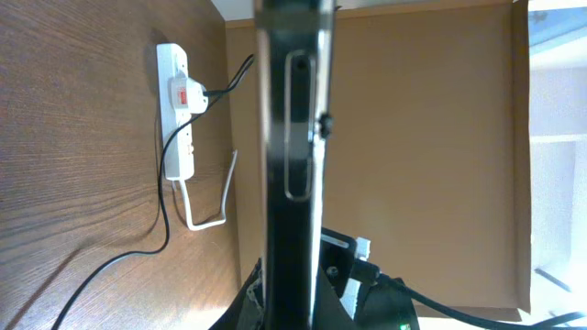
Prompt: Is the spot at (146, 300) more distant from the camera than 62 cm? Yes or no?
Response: No.

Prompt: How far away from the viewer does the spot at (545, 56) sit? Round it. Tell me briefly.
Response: It's roughly 197 cm from the lens.

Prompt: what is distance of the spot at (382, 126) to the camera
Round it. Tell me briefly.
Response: It's 81 cm away.

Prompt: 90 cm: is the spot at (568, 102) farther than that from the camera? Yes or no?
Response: Yes.

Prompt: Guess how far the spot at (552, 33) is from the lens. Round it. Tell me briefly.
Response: The spot at (552, 33) sits about 124 cm away.

